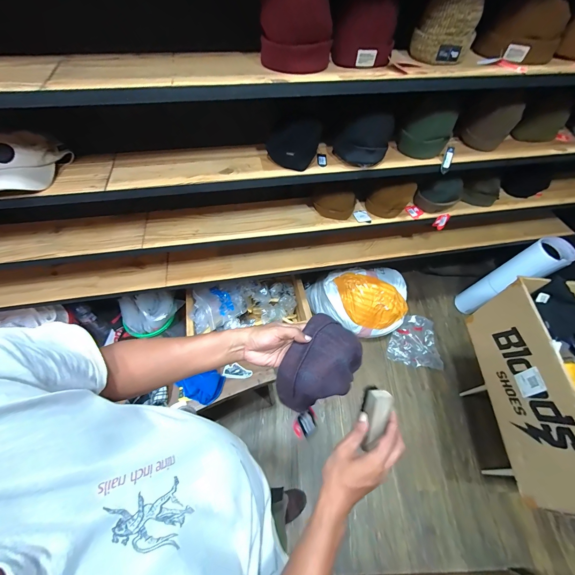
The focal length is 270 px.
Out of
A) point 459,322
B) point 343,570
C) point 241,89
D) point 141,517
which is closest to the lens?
point 141,517

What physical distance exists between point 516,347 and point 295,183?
0.970m

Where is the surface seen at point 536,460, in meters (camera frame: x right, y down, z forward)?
(0.788, 0.547, 0.840)

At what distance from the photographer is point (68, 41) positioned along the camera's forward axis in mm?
766

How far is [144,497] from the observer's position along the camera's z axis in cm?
26.6

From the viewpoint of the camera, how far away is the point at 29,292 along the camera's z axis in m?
1.056

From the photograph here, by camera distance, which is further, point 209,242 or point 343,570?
point 343,570

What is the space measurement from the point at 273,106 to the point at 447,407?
1.654m

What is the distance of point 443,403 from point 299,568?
1.458m

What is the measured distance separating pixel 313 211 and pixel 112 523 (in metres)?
0.953

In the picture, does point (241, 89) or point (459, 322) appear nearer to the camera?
point (241, 89)

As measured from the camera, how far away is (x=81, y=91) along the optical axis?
52.9 cm

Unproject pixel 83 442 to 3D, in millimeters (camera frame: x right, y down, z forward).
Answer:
(-190, 144, 247)

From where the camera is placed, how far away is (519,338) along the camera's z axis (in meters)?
0.953

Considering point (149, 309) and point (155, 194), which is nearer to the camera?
point (155, 194)

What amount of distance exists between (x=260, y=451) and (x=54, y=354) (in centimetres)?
122.6

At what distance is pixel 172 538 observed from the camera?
0.796ft

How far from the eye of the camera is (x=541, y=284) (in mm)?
967

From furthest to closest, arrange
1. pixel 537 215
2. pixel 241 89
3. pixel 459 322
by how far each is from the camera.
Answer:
pixel 459 322, pixel 537 215, pixel 241 89

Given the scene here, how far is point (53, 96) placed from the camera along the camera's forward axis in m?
0.525

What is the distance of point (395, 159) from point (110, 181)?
2.690ft

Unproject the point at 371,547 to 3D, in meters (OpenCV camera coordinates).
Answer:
(0.352, 1.090, 1.109)

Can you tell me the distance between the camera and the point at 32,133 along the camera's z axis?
0.678m
